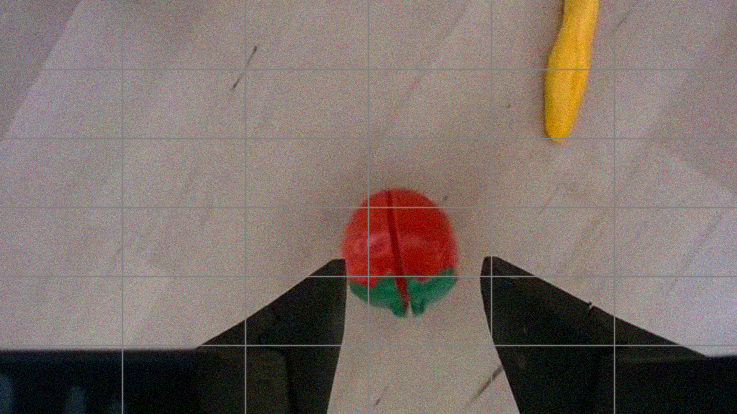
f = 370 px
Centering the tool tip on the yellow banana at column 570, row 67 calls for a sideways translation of 67 mm to the right.
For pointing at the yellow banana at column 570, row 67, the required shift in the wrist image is up.
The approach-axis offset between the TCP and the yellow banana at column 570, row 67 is 59 mm.
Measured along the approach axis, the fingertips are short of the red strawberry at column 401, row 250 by 11 mm.
